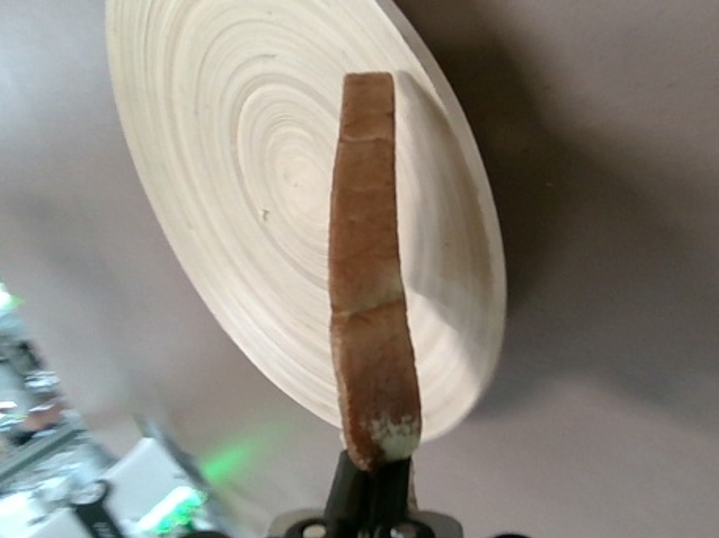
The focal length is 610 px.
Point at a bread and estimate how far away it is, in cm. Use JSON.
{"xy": [371, 338], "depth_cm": 14.4}
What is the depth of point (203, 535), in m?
0.113
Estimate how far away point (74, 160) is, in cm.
61.7
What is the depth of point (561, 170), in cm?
24.2
